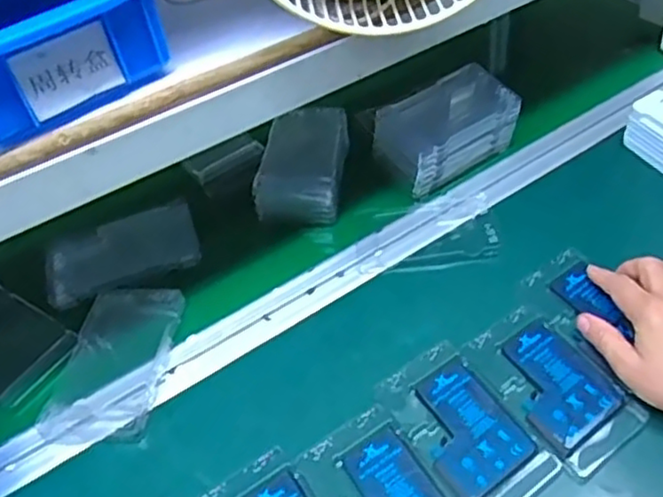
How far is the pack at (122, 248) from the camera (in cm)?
61.9
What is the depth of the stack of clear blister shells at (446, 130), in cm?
67.7
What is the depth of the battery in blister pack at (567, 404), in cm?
50.9
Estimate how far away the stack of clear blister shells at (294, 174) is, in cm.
67.1
